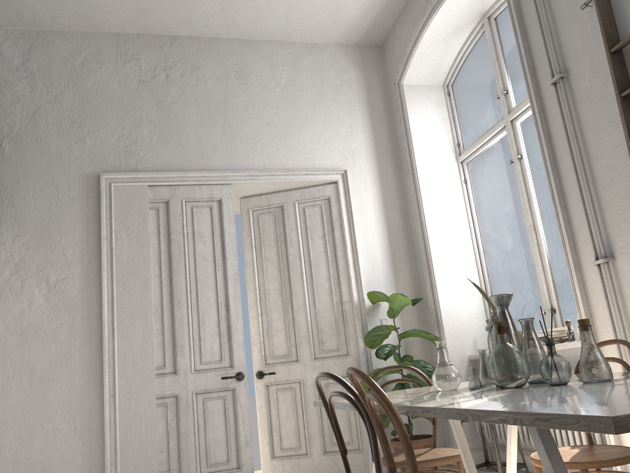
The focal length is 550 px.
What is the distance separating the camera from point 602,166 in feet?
10.2

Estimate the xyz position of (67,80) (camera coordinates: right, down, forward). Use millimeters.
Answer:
(-2362, -1533, 5205)

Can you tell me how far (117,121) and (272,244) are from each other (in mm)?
1903

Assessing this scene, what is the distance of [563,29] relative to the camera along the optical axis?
335cm

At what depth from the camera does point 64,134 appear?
5.06 metres

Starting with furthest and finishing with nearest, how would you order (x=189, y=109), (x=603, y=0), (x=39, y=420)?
(x=189, y=109) → (x=39, y=420) → (x=603, y=0)

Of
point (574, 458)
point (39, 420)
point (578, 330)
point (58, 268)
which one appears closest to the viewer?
point (574, 458)

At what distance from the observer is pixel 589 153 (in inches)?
126

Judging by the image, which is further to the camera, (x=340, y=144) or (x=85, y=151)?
(x=340, y=144)

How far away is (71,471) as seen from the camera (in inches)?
172

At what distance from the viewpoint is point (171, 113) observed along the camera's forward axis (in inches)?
211

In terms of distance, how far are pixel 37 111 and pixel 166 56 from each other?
1.34 metres

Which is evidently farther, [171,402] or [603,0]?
[171,402]

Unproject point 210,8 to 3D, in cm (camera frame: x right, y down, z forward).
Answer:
(-100, -224, 526)

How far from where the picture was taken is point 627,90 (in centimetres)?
279

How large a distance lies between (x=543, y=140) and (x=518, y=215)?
123cm

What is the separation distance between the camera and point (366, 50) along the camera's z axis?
6.10m

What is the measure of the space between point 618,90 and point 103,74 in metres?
4.47

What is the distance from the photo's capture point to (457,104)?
5.59 meters

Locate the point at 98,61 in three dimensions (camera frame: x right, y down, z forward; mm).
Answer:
(-2112, -1749, 5328)

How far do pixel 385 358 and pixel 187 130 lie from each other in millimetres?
2879

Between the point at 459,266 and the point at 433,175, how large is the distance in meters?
0.94

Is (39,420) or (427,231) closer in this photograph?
(39,420)
